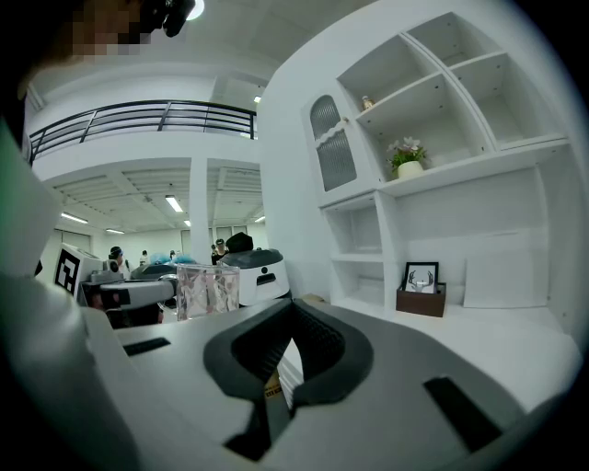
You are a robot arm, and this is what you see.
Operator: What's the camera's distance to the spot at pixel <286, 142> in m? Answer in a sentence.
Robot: The spot at pixel <286, 142> has a depth from the camera of 1.30 m.
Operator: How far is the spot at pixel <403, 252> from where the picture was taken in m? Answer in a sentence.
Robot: The camera sees the spot at pixel <403, 252> at a depth of 0.56 m.
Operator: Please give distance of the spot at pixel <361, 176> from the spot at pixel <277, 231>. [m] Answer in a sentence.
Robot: The spot at pixel <277, 231> lies at a distance from the spot at pixel <361, 176> of about 1.24 m.
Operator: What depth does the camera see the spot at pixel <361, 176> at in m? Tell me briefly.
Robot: The spot at pixel <361, 176> sits 0.47 m from the camera.
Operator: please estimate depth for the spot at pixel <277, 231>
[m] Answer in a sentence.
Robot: Seen from the camera, the spot at pixel <277, 231> lies at a depth of 1.61 m.
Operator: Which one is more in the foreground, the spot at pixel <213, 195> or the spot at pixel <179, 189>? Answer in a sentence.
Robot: Comparing the spot at pixel <213, 195> with the spot at pixel <179, 189>, the nearer to the camera is the spot at pixel <179, 189>.
